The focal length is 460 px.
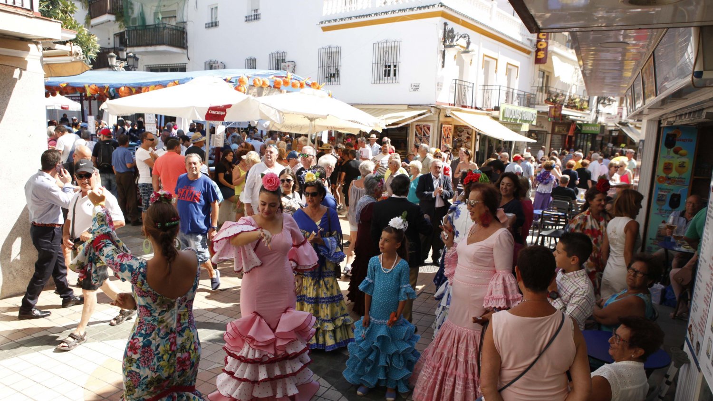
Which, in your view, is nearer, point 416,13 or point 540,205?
point 540,205

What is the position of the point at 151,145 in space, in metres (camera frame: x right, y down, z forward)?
(-3.68, -0.99, 8.29)

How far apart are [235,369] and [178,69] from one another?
2575cm

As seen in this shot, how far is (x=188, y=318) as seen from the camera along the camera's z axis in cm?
291

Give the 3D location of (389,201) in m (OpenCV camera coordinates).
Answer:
(0.34, 0.01, 4.81)

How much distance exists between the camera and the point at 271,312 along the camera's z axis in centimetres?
354

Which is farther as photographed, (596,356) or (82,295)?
(82,295)

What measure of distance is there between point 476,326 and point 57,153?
14.9ft

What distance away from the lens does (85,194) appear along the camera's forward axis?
14.9ft

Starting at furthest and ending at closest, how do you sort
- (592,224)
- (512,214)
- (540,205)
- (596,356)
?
(540,205) > (592,224) > (512,214) > (596,356)

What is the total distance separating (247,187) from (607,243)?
15.6 feet

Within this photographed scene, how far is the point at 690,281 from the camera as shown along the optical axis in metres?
5.60

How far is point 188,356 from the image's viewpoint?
2.86 metres

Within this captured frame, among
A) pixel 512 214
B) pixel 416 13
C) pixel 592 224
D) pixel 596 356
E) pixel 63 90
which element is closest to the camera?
pixel 596 356

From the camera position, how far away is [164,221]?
104 inches

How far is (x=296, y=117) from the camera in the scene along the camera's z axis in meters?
9.81

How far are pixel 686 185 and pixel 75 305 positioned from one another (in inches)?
378

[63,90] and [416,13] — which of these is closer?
[63,90]

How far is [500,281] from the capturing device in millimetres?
3213

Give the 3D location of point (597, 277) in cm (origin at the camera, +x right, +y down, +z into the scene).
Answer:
(271, 86, 518)

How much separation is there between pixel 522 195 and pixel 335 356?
9.18ft

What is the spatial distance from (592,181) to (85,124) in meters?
18.2

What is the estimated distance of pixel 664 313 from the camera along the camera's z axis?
20.3 feet
